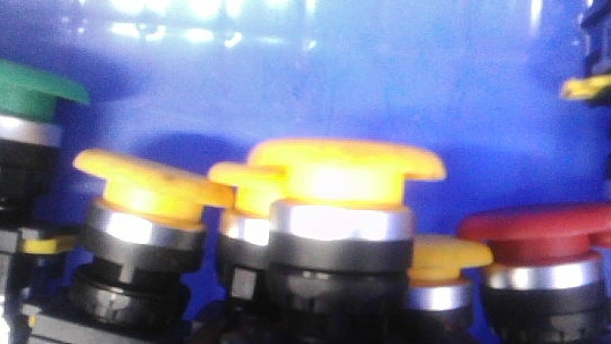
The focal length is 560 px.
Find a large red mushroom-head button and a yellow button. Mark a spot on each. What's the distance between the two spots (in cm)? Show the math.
Large red mushroom-head button: pixel (525, 235), depth ≈ 12.7 cm
Yellow button: pixel (164, 193), depth ≈ 12.4 cm
Gap across the image ≈ 8.1 cm
Depth gap = 12.7 − 12.4 = 0.3 cm
Straight-line distance = √(gap across the image² + depth gap²) = √(8.1² + 0.3²) = 8.1 cm
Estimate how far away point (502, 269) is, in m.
0.133
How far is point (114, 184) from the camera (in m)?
0.127
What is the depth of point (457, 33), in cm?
15.5
